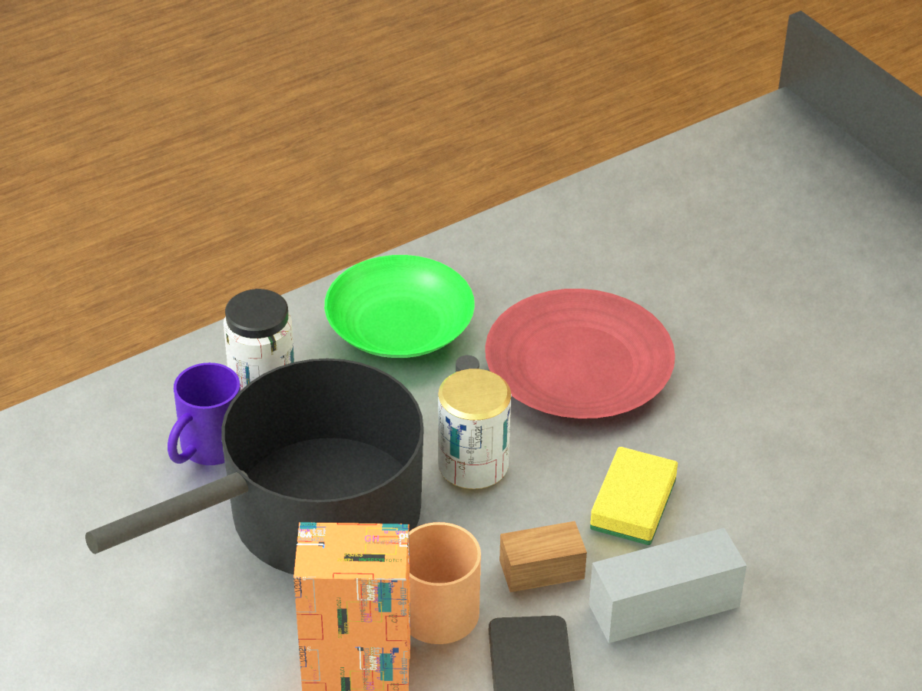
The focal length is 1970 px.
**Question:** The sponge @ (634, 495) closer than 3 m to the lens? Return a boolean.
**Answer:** true

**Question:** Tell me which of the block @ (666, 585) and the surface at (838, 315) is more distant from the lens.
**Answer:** surface at (838, 315)

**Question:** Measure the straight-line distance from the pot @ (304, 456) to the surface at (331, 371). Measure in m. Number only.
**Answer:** 0.10

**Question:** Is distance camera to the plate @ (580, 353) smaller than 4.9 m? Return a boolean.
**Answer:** true

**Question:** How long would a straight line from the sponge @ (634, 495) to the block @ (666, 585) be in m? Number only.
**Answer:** 0.15

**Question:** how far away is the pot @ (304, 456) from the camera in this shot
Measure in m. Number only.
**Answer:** 2.07

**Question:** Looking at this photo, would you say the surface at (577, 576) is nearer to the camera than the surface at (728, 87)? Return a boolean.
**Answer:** true

